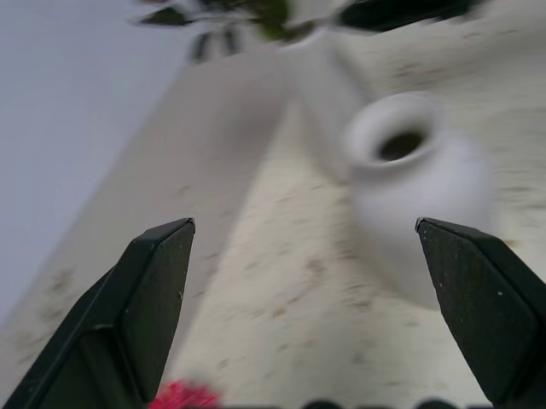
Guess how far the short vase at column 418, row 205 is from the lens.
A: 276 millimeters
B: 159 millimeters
B
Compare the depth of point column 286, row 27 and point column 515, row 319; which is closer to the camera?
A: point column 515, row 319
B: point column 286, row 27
A
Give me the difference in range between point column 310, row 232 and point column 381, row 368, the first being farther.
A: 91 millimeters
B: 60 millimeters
A
